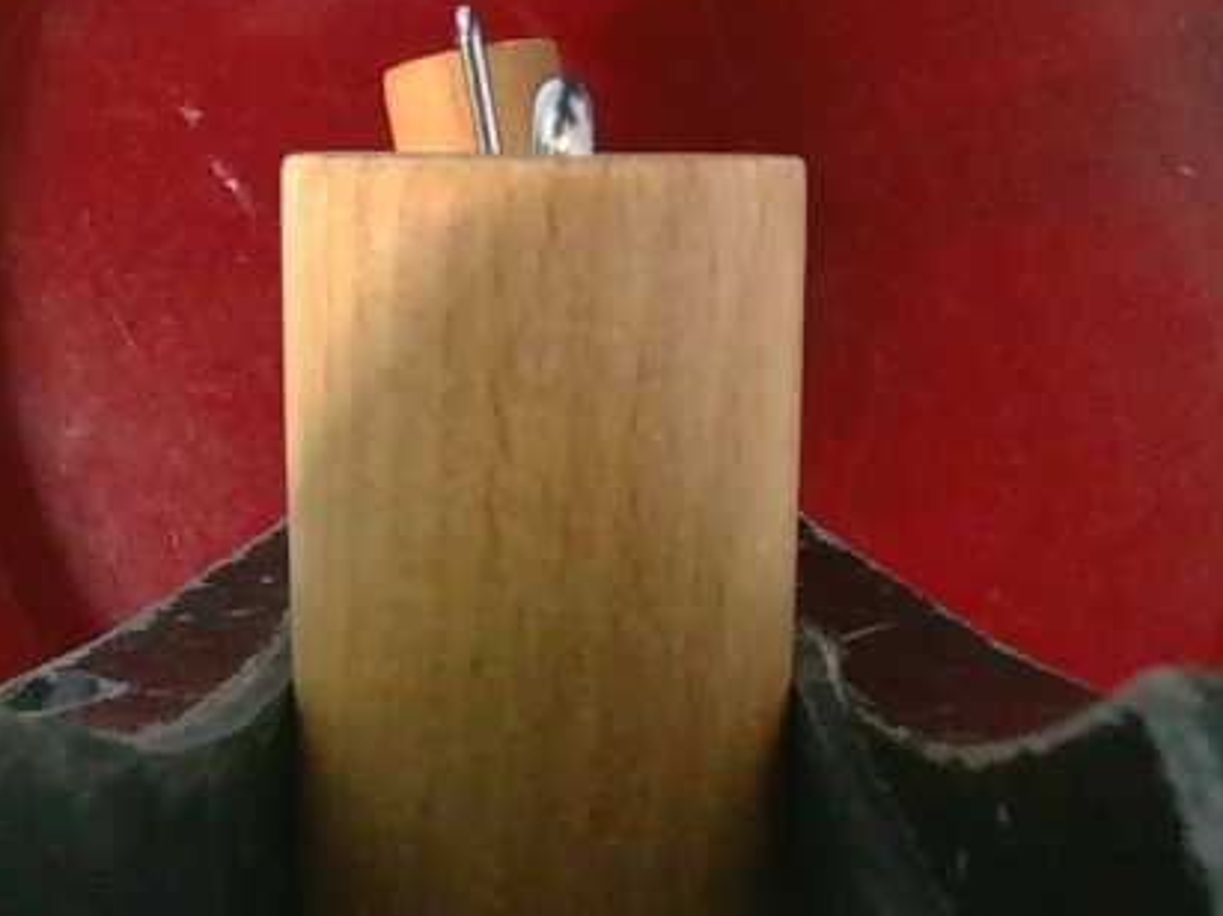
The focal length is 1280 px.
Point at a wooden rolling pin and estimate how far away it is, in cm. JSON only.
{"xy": [543, 361], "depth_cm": 7.7}
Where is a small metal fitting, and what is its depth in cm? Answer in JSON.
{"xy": [483, 87], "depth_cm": 20.7}
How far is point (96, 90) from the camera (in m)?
0.260
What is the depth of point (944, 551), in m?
0.261
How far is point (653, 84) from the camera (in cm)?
25.4
